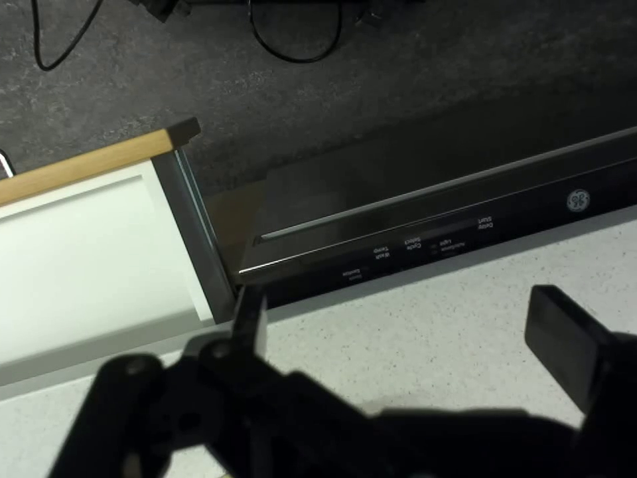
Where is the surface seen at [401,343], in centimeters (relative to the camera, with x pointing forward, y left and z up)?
(39.9, -6.7, -8.5)

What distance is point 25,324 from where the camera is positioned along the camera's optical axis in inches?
19.75

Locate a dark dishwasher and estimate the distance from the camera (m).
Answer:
[471, 193], 0.488 m

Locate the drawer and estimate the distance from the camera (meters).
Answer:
[40, 279], 0.486 meters

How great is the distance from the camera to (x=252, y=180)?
1223 millimetres

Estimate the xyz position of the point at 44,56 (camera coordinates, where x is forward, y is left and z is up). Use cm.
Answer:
(110.8, 63.7, 42.5)

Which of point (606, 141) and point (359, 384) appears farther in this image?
point (606, 141)

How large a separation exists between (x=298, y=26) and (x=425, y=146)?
20.59 inches

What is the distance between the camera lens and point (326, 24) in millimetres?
1121

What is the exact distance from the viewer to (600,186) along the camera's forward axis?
0.449m

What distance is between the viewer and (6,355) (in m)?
0.513

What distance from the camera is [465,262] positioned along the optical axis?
407 millimetres

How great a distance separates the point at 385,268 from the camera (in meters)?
0.452

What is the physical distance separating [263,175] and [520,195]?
84.5 cm

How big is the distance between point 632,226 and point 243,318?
36.5 centimetres

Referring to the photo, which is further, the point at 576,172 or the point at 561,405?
the point at 576,172

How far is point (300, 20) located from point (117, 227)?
32.53 inches

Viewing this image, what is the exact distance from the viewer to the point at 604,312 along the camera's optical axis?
39.9 cm

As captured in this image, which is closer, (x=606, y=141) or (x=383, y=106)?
(x=606, y=141)
